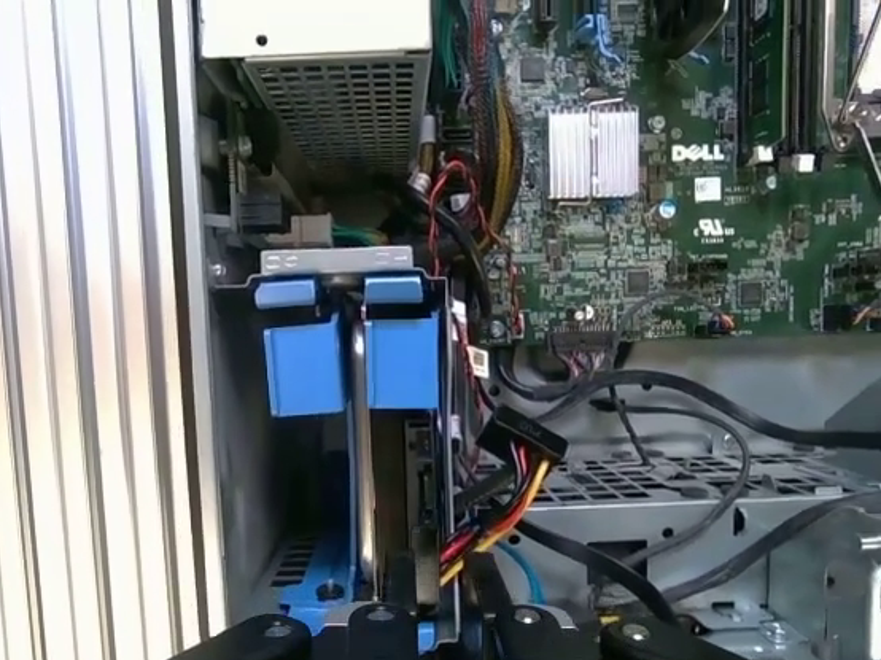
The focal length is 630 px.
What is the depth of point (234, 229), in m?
0.194
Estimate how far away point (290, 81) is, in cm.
18.3
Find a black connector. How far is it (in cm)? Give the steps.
Position in the image: (509, 428)
Endpoints: (487, 424), (559, 460)
Span in the image = sqrt((559 - 487)**2 + (460 - 424)**2) = 80 px
Actual span ~ 2.3 cm
Distance from the camera = focal length * actual span / span in the image = 630 * 2.3 / 80 = 18.1 cm
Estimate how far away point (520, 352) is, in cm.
32.7
